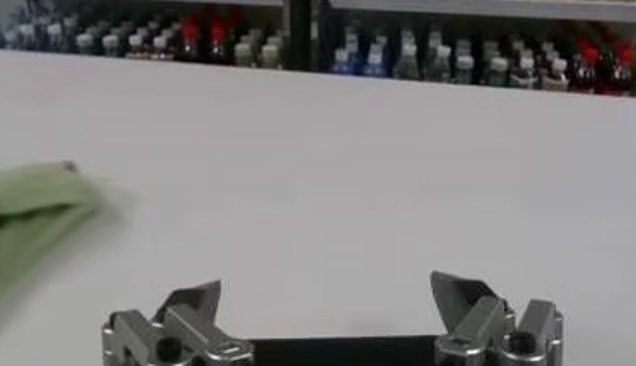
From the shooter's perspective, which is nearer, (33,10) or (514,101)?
(514,101)

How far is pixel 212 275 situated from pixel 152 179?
0.414ft

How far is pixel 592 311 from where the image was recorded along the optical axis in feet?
1.058

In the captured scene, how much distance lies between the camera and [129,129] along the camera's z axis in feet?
1.645

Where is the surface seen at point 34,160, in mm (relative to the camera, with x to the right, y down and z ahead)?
(-241, -19, 455)

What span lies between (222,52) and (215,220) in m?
1.039

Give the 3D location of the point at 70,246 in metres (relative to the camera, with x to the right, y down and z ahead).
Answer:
(-0.168, 0.043, 0.364)

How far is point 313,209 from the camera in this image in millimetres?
404

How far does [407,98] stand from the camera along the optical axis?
566mm

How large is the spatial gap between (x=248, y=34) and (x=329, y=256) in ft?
3.928

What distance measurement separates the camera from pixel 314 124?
0.517 m

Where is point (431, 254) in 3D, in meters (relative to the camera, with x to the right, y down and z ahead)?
(0.076, 0.048, 0.364)

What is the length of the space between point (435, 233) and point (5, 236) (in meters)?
0.294

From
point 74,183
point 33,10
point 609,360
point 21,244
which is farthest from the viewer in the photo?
point 33,10

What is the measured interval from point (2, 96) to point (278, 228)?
36.7 cm

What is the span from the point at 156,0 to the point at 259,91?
45.28 inches

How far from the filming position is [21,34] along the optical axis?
141.3 centimetres

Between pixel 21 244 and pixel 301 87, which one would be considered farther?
pixel 301 87

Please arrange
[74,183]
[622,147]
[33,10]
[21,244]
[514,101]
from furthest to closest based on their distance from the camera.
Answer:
[33,10]
[514,101]
[622,147]
[74,183]
[21,244]

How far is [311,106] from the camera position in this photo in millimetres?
547

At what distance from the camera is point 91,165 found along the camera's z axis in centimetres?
44.9

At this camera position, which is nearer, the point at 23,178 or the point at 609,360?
the point at 609,360

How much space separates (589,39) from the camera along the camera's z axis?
1.323 meters
